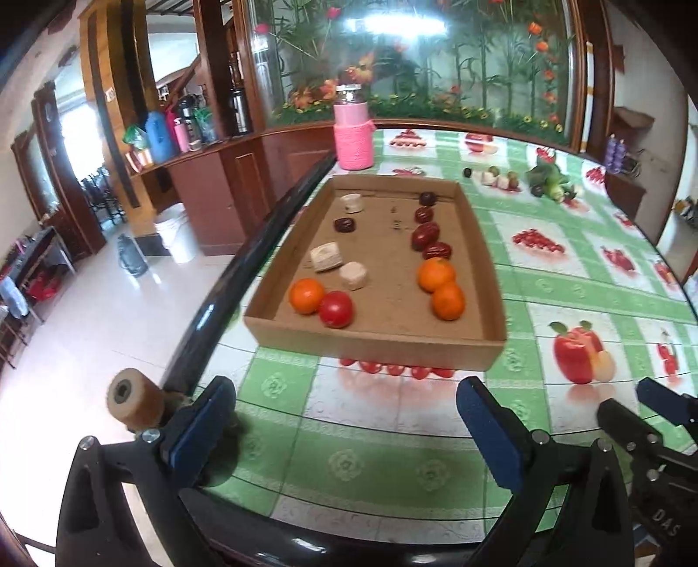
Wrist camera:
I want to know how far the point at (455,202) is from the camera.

I'd say 36.0 cm.

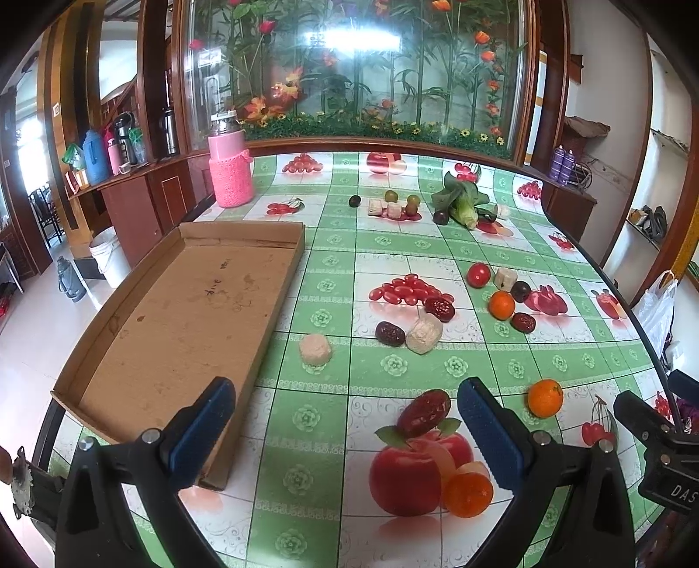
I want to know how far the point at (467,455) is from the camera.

I'd say 16.0 cm.

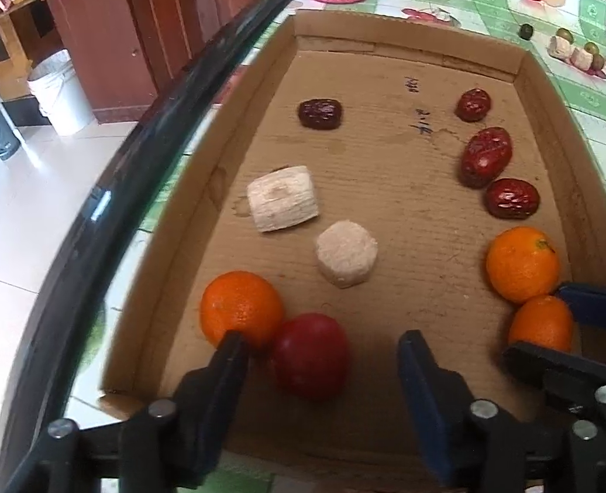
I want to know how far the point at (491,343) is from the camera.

I'd say 13.6 cm.

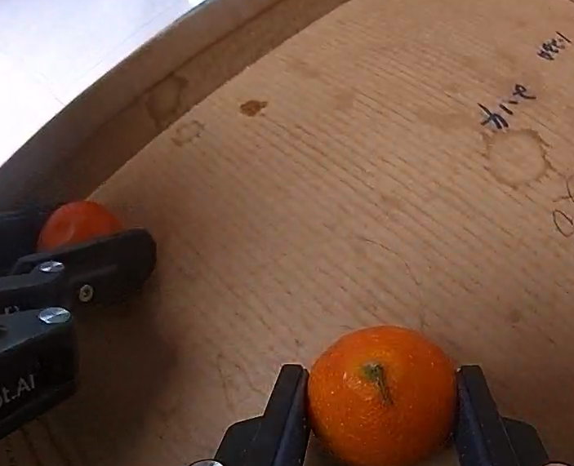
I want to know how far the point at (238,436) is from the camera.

I'd say 9.3 cm.

